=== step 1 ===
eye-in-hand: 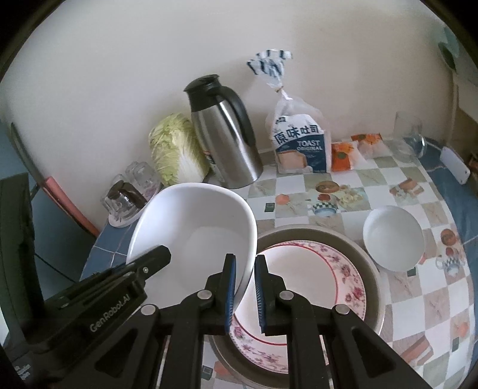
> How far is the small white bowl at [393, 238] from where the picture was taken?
Around 22.6 cm
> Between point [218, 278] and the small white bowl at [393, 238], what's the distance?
Around 29.7 cm
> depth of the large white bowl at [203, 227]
Around 17.6 cm
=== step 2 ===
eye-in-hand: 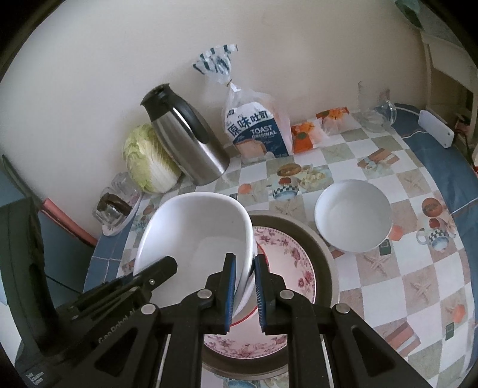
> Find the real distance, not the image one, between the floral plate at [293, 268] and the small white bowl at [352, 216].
Around 12.1 cm
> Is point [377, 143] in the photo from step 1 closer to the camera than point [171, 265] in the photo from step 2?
No
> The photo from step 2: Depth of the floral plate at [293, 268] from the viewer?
Around 22.4 cm
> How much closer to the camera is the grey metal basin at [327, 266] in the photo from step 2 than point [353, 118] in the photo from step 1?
21.5 cm
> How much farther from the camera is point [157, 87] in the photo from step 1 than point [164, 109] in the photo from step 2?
9.0 cm
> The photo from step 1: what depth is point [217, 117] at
Around 34.4 cm
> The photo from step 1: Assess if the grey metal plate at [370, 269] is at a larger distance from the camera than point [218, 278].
Yes
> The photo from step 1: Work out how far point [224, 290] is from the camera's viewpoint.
Around 8.3 cm
